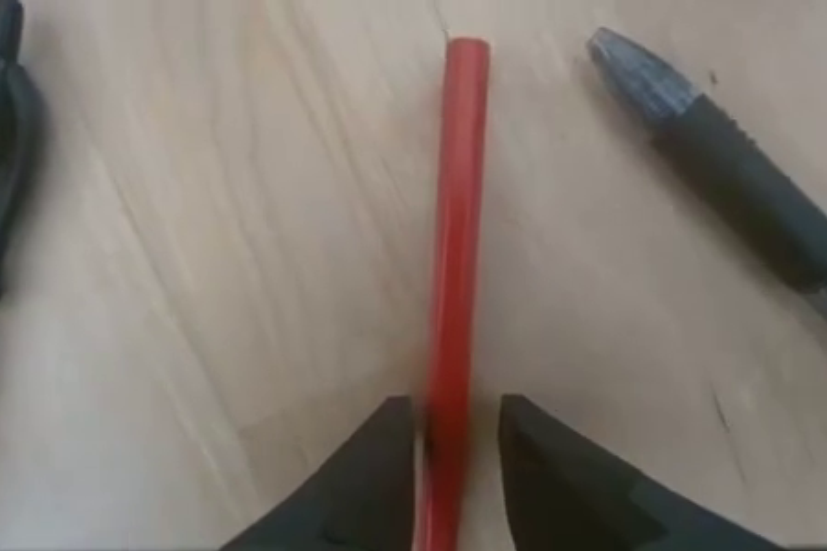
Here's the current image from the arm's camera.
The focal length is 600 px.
Operator: alignment move for the red pencil at (451,368)? Roughly is fine.
Robot: 3mm left, 13mm up.
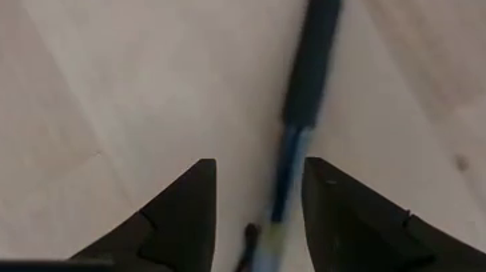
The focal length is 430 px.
Operator: alignment move for the black pen at (310,59)? Roughly is fine.
Robot: 15mm right, 24mm up.
